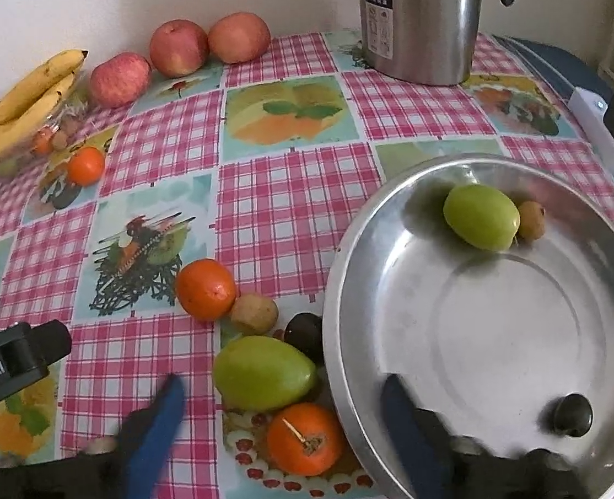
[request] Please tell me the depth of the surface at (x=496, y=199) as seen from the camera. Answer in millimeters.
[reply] Around 181 mm.
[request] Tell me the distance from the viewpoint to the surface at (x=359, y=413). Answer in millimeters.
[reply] Around 134 mm.
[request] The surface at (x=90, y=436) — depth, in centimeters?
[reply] Around 16.0 cm.
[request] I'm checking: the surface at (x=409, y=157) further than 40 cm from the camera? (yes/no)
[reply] No.
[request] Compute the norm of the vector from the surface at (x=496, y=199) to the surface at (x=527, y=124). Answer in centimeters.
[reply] Around 15.9 cm.
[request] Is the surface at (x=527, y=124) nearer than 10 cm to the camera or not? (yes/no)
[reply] No.
